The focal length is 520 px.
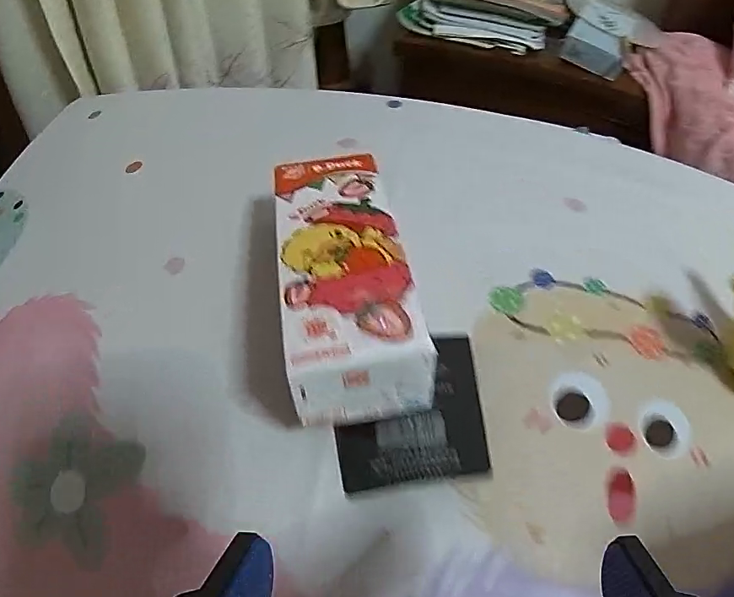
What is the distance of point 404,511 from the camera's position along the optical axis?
0.629 feet

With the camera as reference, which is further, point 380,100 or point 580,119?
point 580,119

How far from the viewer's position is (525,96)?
0.851 m

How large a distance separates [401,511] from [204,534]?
3.23 inches

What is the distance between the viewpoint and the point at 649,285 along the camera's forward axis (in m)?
0.262

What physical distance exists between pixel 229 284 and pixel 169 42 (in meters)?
0.419

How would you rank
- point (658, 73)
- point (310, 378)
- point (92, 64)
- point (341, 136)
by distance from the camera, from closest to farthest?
point (310, 378) < point (341, 136) < point (92, 64) < point (658, 73)

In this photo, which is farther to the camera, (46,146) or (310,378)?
(46,146)

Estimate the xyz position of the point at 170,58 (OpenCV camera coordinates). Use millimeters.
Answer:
(-232, -288, 529)

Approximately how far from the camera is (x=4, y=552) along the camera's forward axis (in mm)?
180

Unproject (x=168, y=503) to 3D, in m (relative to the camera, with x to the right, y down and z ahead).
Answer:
(-0.087, 0.082, 0.196)

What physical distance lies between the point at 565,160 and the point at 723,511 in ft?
0.801

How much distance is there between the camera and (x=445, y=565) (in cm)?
17.7

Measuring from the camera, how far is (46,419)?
222 mm

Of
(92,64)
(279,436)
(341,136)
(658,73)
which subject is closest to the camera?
(279,436)

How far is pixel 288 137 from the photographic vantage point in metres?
0.346

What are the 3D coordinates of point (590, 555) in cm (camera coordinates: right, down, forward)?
(9.0, 10.1, 17.5)

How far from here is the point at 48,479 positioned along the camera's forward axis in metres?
0.202

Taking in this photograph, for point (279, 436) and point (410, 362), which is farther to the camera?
point (279, 436)

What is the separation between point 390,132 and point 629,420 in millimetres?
241

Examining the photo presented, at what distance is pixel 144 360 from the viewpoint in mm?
240

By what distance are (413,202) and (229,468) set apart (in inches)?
7.07

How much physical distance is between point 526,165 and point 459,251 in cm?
9.7
